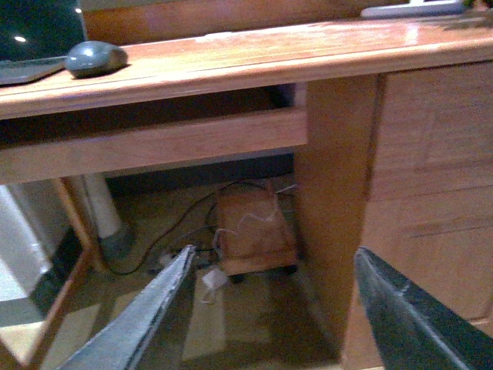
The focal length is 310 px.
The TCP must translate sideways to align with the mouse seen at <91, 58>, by 20.6 cm to the left.
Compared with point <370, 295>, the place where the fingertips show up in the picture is higher.
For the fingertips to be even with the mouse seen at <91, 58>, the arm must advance 34.0 cm.
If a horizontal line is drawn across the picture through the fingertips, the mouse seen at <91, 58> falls above it.
